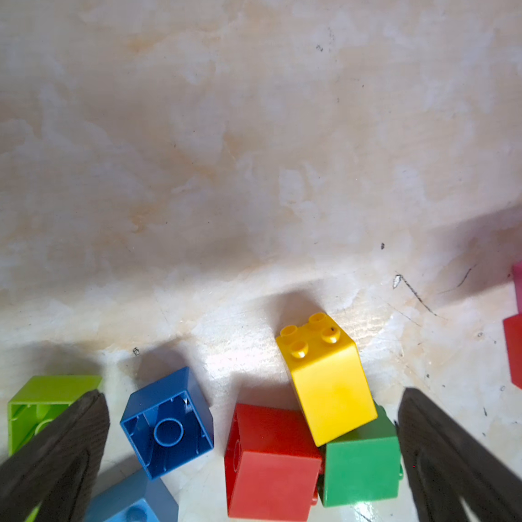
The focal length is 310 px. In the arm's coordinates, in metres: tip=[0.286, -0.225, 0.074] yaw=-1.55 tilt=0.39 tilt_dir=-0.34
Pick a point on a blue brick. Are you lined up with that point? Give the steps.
Blue brick: at (166, 422)
Spot straight below the gripper: (229, 326)
Offset right in the image ≈ -0.032 m
Offset up in the image ≈ -0.035 m
Image right, in the arm's axes = (cos(yaw), sin(yaw)) = (cos(-1.55), sin(-1.55)) = (0.021, -1.000)
Image up, in the arm's axes = (-sin(yaw), cos(yaw)) = (1.000, 0.021)
Move = offset right × image right + offset up × image up = -0.032 × (0.021, -1.000) + (-0.035) × (1.000, 0.021) = (-0.036, 0.031) m
Target = tip + move = (0.286, -0.225) + (-0.036, 0.031) = (0.250, -0.194) m
Distance to move = √((-0.036)² + 0.031²) = 0.048 m
Lined up (within 0.02 m)? 0.048 ≥ 0.02, so no
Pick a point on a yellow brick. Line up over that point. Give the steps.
Yellow brick: at (319, 349)
Spot straight below the gripper: (229, 326)
Offset right in the image ≈ 0.039 m
Offset up in the image ≈ -0.003 m
Image right, in the arm's axes = (cos(yaw), sin(yaw)) = (cos(-1.55), sin(-1.55)) = (0.021, -1.000)
Image up, in the arm's axes = (-sin(yaw), cos(yaw)) = (1.000, 0.021)
Move = offset right × image right + offset up × image up = 0.039 × (0.021, -1.000) + (-0.003) × (1.000, 0.021) = (-0.002, -0.039) m
Target = tip + move = (0.286, -0.225) + (-0.002, -0.039) = (0.284, -0.264) m
Distance to move = √((-0.002)² + (-0.039)²) = 0.039 m
Lined up to begin with (within 0.02 m)? 0.039 ≥ 0.02, so no
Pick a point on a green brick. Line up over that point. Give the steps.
Green brick: at (361, 475)
Spot straight below the gripper: (229, 326)
Offset right in the image ≈ 0.059 m
Offset up in the image ≈ -0.060 m
Image right, in the arm's axes = (cos(yaw), sin(yaw)) = (cos(-1.55), sin(-1.55)) = (0.021, -1.000)
Image up, in the arm's axes = (-sin(yaw), cos(yaw)) = (1.000, 0.021)
Move = offset right × image right + offset up × image up = 0.059 × (0.021, -1.000) + (-0.060) × (1.000, 0.021) = (-0.059, -0.060) m
Target = tip + move = (0.286, -0.225) + (-0.059, -0.060) = (0.227, -0.285) m
Distance to move = √((-0.059)² + (-0.060)²) = 0.084 m
Lined up to begin with (within 0.02 m)? 0.084 ≥ 0.02, so no
